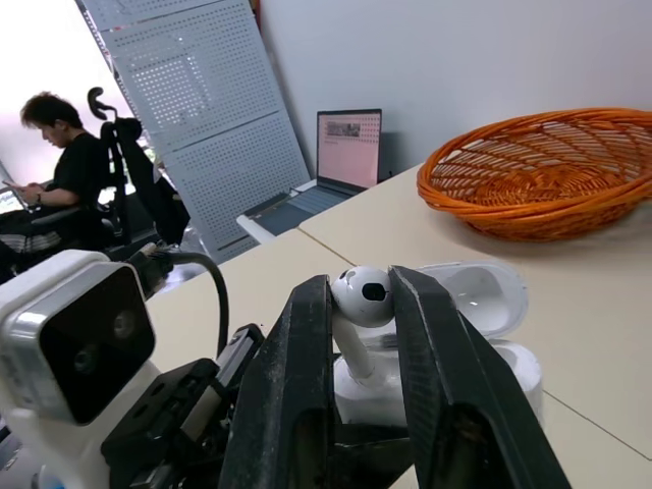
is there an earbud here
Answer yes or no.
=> Yes.
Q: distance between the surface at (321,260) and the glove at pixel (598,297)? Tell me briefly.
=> I don't see the glove anywhere in the frame.
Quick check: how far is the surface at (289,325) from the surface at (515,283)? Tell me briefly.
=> roughly 69 mm
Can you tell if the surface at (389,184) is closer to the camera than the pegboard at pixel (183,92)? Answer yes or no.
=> Yes.
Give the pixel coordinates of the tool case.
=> I can't find the tool case in this picture.
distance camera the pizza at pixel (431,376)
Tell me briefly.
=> I don't see the pizza anywhere in the frame.
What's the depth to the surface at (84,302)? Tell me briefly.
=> Roughly 127 mm from the viewpoint.
